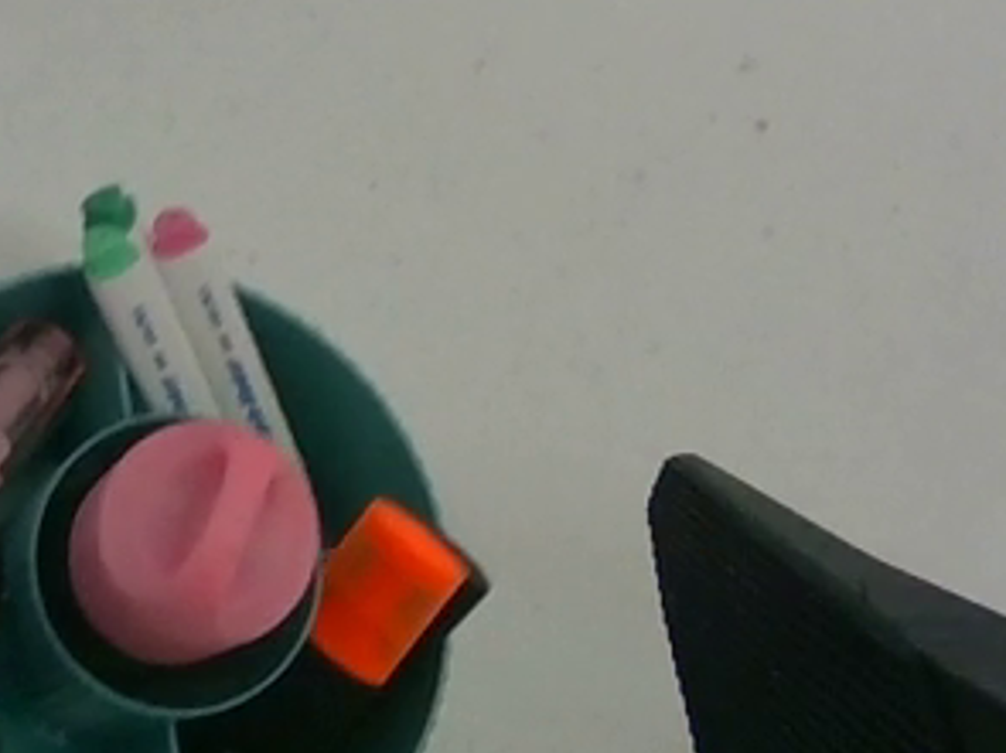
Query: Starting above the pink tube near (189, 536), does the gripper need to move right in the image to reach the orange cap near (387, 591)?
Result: yes
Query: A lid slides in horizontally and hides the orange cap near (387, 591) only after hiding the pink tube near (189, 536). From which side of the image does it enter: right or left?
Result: left
